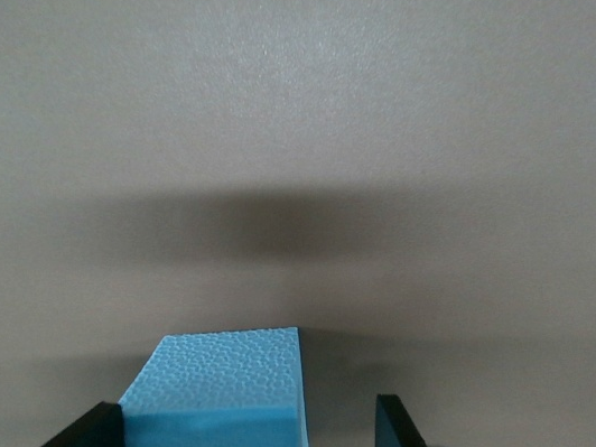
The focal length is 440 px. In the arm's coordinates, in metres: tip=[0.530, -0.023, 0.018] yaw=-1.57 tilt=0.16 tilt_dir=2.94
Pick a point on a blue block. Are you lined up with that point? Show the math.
Blue block: pixel (217, 425)
Where the gripper would land: (249, 403)
Gap right in the image ≈ -0.006 m
Gap up in the image ≈ 0.014 m (measured parallel to the ground, though from here the point appears below the landing spot)
Image right, in the arm's axes = (cos(yaw), sin(yaw)) = (cos(-1.57), sin(-1.57)) = (0.001, -1.000)
Image up, in the arm's axes = (-sin(yaw), cos(yaw)) = (1.000, 0.001)
Move = gap right × image right + gap up × image up = -0.006 × (0.001, -1.000) + 0.014 × (1.000, 0.001) = (0.014, 0.006) m
New position = tip + move = (0.530, -0.023) + (0.014, 0.006) = (0.544, -0.017) m
Length of the move = √(0.014² + 0.006²) = 0.015 m
Lined up (within 0.02 m)? 0.015 < 0.02, so yes
